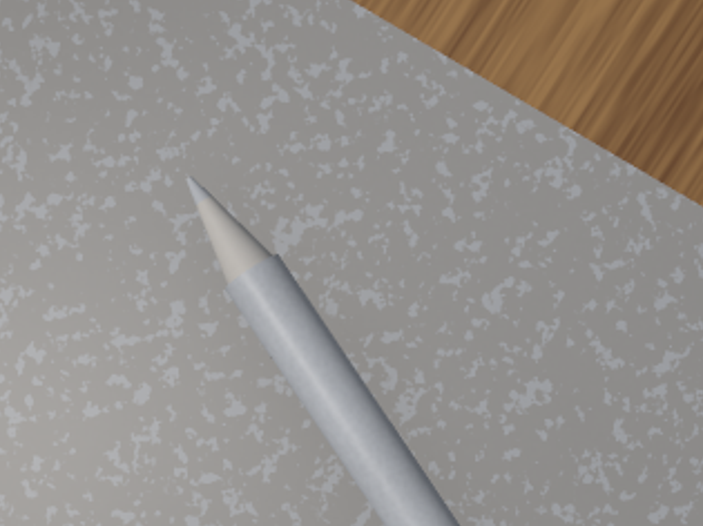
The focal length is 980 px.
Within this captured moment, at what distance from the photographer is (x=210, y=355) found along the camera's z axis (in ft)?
0.428

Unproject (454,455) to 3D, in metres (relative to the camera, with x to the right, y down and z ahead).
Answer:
(0.014, 0.026, 0.128)

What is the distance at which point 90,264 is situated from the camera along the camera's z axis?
13.2 centimetres

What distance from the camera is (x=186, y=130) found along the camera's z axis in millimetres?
132

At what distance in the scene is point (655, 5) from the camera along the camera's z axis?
13.1 centimetres

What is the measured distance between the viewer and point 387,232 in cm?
13.0

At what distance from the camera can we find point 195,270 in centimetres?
13.1

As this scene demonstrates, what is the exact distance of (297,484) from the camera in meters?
0.129

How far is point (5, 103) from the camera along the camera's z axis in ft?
0.439

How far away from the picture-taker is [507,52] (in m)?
0.132

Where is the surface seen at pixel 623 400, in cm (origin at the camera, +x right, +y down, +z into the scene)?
(3.6, 1.8, 12.8)
